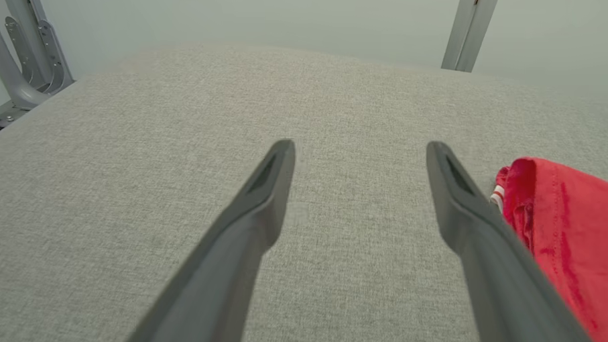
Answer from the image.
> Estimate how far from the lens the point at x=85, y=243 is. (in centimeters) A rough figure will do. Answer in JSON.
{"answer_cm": 22}
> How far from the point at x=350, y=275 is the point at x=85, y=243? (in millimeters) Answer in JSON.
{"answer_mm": 160}
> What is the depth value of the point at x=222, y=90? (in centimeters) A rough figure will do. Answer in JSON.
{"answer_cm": 34}
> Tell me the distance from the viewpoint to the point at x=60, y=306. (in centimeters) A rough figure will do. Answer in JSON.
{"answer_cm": 19}
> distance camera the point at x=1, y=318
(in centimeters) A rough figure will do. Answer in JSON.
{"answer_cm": 19}
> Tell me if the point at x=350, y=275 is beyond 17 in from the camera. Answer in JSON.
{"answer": false}
